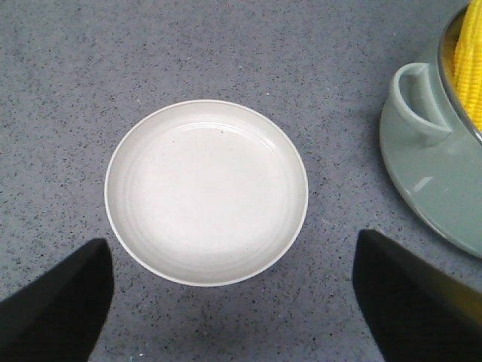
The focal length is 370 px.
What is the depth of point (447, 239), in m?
0.35
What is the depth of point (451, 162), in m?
0.30
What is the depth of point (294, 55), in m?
0.49
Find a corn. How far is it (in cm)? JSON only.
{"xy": [468, 56], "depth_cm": 31.6}
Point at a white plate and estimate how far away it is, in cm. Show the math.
Pixel: (206, 182)
Endpoints: (105, 193), (307, 193)
Size in pixels = 307 - 105 = 202 px
Real size ≈ 19.1 cm
Distance = focal length · real size / size in pixels = 370 · 19.1 / 202 = 35.0 cm
